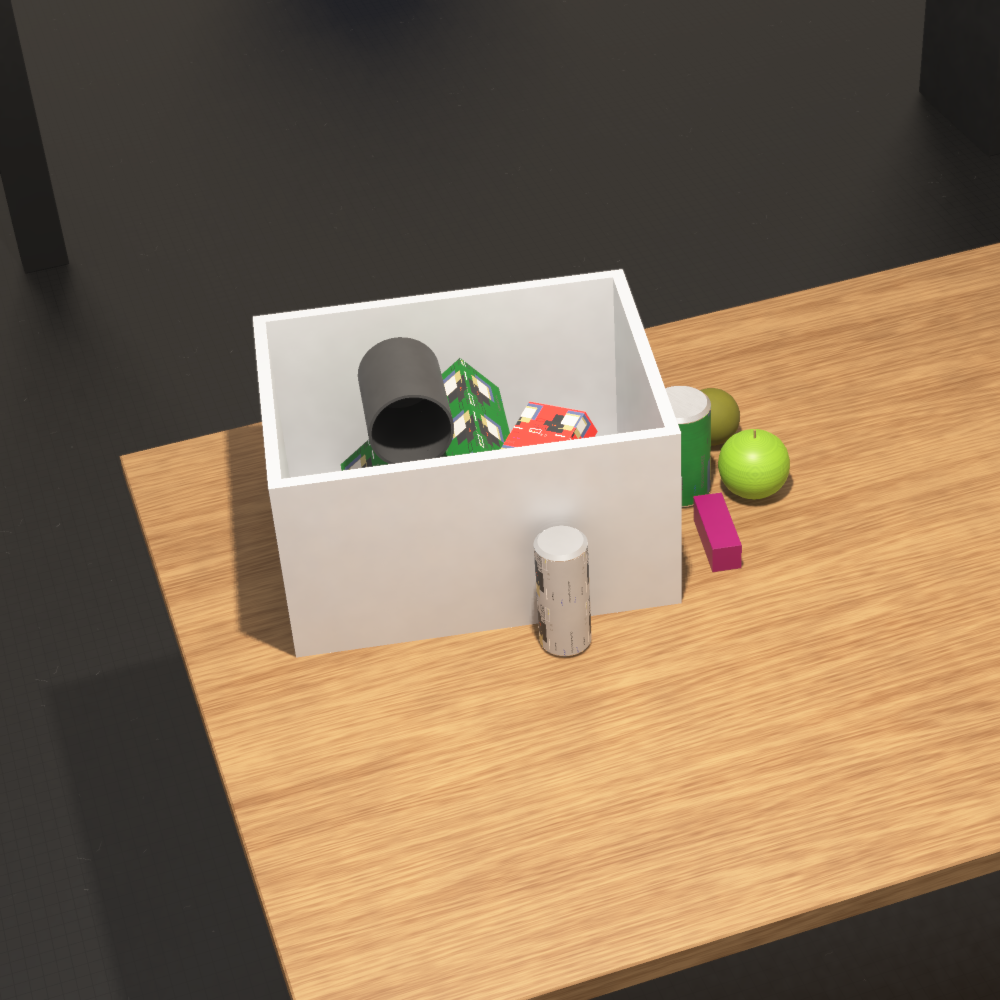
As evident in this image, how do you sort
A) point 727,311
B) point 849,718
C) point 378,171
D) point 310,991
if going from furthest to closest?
point 378,171, point 727,311, point 849,718, point 310,991

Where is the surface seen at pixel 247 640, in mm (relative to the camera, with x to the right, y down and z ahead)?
(-260, 145, 2127)

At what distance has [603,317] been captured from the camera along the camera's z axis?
2.246m

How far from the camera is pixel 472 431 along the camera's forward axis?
82.89 inches

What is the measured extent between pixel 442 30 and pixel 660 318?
123.7 centimetres

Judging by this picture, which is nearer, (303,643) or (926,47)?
(303,643)

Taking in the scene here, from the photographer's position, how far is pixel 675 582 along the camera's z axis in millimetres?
2113

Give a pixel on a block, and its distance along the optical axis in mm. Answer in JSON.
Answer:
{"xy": [717, 532], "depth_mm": 2166}

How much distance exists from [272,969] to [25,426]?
50.06 inches

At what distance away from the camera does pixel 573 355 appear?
89.45 inches

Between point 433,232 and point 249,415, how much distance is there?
24.76 inches

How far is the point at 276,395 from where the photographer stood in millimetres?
2226

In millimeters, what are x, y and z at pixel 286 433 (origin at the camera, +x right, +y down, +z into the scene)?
(-236, -74, 2282)

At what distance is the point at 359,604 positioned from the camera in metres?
2.070

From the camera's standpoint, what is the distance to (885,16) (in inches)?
176.12

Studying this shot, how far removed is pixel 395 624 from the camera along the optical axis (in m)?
2.094

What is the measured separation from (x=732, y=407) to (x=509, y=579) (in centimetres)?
38.2
